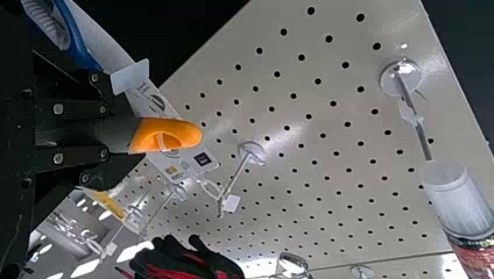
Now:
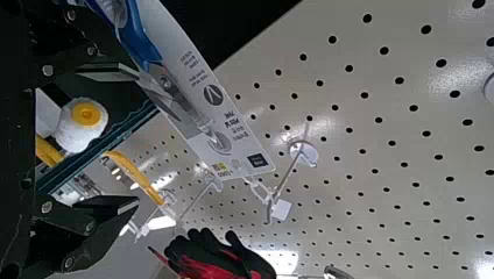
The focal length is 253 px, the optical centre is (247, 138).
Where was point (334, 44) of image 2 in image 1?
[262, 55]
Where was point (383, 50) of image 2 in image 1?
[301, 57]
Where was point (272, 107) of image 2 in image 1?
[218, 114]
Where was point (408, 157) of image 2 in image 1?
[338, 146]
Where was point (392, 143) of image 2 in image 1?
[323, 136]
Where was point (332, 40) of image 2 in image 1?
[259, 51]
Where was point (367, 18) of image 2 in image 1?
[283, 31]
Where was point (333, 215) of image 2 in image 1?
[288, 209]
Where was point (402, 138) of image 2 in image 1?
[330, 131]
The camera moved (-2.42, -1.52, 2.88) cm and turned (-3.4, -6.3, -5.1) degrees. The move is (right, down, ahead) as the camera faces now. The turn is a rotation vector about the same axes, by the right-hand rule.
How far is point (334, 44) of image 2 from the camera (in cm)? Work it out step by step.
Match in image 1: (262, 55)
Lens distortion: small
With the camera's turn undone = (262, 55) rotated by (3.4, 6.3, 5.1) degrees = (299, 40)
Shift in x = 299 − 334 = -35 px
Pixels from centre = 299 − 247 = 52 px
Depth = (focal length × move right − pixels from centre × move ahead) ÷ shift = (253 × (-2.42) − 52 × 2.88) ÷ (-35) = (-612.26 − 149.76) ÷ (-35) = -762.02 ÷ (-35) = 21.8 cm
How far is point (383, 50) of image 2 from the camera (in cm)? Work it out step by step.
Match in image 1: (301, 57)
Lens distortion: small
With the camera's turn undone = (301, 57) rotated by (3.4, 6.3, 5.1) degrees = (341, 44)
Shift in x = 341 − 383 = -42 px
Pixels from centre = 341 − 247 = 94 px
Depth = (focal length × move right − pixels from centre × move ahead) ÷ shift = (253 × (-2.42) − 94 × 2.88) ÷ (-42) = (-612.26 − 270.72) ÷ (-42) = -882.98 ÷ (-42) = 21.0 cm
